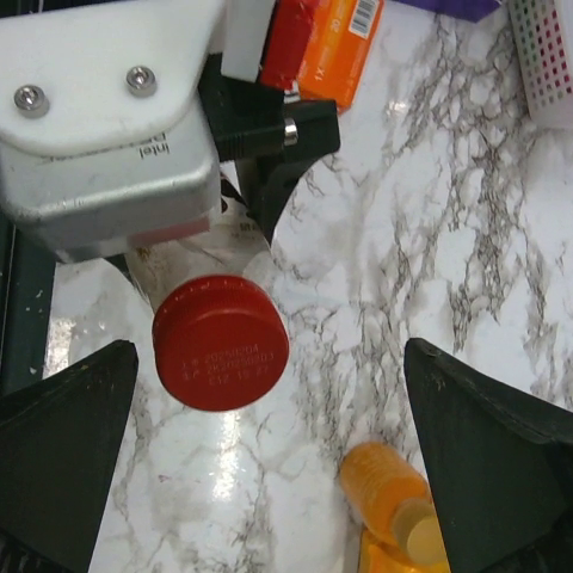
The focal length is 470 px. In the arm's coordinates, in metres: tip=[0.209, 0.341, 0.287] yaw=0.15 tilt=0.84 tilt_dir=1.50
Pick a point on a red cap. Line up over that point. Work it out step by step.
Red cap: pixel (219, 343)
Spot straight below the gripper: (268, 350)
Offset right in the image ≈ -0.016 m
Offset up in the image ≈ 0.006 m
Image right, in the arm's axes = (cos(yaw), sin(yaw)) = (cos(0.15), sin(0.15)) = (0.989, 0.149)
Image up, in the arm's axes = (-sin(yaw), cos(yaw)) = (-0.149, 0.989)
Move = offset right × image right + offset up × image up = -0.016 × (0.989, 0.149) + 0.006 × (-0.149, 0.989) = (-0.017, 0.004) m
New position = tip + move = (0.209, 0.341) + (-0.017, 0.004) = (0.192, 0.345) m
Distance to move = √((-0.017)² + 0.004²) = 0.017 m
Already lined up (within 0.02 m)? 0.017 < 0.02, so yes
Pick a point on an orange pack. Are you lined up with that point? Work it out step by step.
Orange pack: pixel (338, 48)
Spot straight below the gripper: (268, 350)
Offset right in the image ≈ 0.110 m
Offset up in the image ≈ 0.209 m
Image right, in the arm's axes = (cos(yaw), sin(yaw)) = (cos(0.15), sin(0.15)) = (0.989, 0.149)
Image up, in the arm's axes = (-sin(yaw), cos(yaw)) = (-0.149, 0.989)
Move = offset right × image right + offset up × image up = 0.110 × (0.989, 0.149) + 0.209 × (-0.149, 0.989) = (0.078, 0.223) m
New position = tip + move = (0.209, 0.341) + (0.078, 0.223) = (0.287, 0.564) m
Distance to move = √(0.078² + 0.223²) = 0.236 m
Lined up (within 0.02 m)? 0.236 ≥ 0.02, so no
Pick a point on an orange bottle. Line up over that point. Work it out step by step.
Orange bottle: pixel (390, 482)
Spot straight below the gripper: (268, 350)
Offset right in the image ≈ 0.140 m
Offset up in the image ≈ -0.152 m
Image right, in the arm's axes = (cos(yaw), sin(yaw)) = (cos(0.15), sin(0.15)) = (0.989, 0.149)
Image up, in the arm's axes = (-sin(yaw), cos(yaw)) = (-0.149, 0.989)
Move = offset right × image right + offset up × image up = 0.140 × (0.989, 0.149) + (-0.152) × (-0.149, 0.989) = (0.161, -0.129) m
New position = tip + move = (0.209, 0.341) + (0.161, -0.129) = (0.370, 0.212) m
Distance to move = √(0.161² + (-0.129)²) = 0.206 m
Already lined up (within 0.02 m)? 0.206 ≥ 0.02, so no
